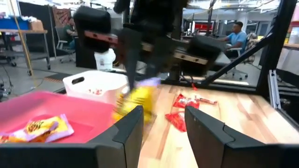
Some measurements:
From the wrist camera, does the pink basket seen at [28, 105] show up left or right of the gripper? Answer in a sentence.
In the photo, the pink basket seen at [28, 105] is found to the left of the gripper.
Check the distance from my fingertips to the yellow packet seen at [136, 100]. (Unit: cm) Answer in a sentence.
The gap between the jaw tips and the yellow packet seen at [136, 100] is about 5.1 cm.
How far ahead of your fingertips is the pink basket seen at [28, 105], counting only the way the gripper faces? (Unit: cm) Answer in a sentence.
Along the tool axis, the pink basket seen at [28, 105] sits beyond the tool tip by 24.8 cm.
